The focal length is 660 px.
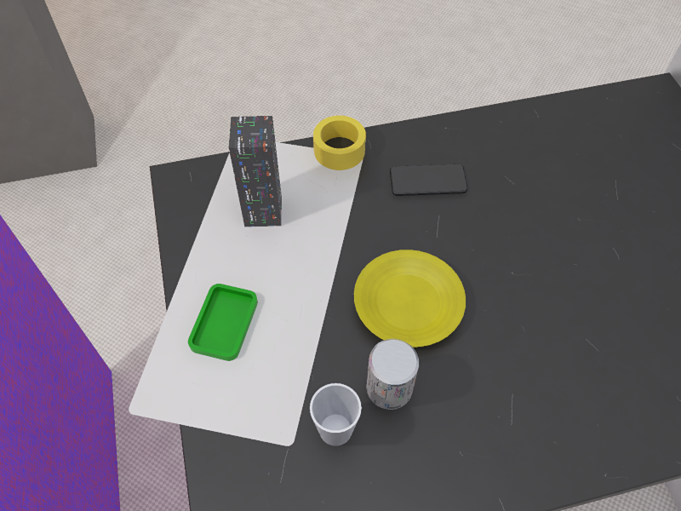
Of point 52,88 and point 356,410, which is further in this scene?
point 52,88

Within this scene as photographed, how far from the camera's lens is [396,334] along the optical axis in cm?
111.0

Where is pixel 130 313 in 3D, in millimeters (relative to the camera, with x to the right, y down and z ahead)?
(-675, 188, 2129)

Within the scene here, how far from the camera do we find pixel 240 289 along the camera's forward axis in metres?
1.152

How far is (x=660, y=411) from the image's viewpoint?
1049 mm

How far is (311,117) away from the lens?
261.1cm

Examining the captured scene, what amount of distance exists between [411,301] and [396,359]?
7.70 inches

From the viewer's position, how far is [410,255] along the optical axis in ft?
3.898

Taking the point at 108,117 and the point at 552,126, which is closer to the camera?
the point at 552,126

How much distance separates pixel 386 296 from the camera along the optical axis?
115.8 cm

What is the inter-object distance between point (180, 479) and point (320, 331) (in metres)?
0.965

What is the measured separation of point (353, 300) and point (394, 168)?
30.8 cm

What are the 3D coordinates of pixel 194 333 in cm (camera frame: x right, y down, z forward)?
(-24.4, 13.0, 110.5)

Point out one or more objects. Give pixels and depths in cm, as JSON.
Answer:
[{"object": "box", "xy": [256, 169], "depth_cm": 110.9}, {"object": "can", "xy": [392, 373], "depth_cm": 96.6}, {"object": "plate", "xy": [409, 297], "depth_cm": 115.8}]

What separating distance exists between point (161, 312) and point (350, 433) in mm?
1295

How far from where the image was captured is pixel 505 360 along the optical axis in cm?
109.7

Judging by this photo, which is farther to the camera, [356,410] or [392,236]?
[392,236]

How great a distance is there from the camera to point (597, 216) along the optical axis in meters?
1.261
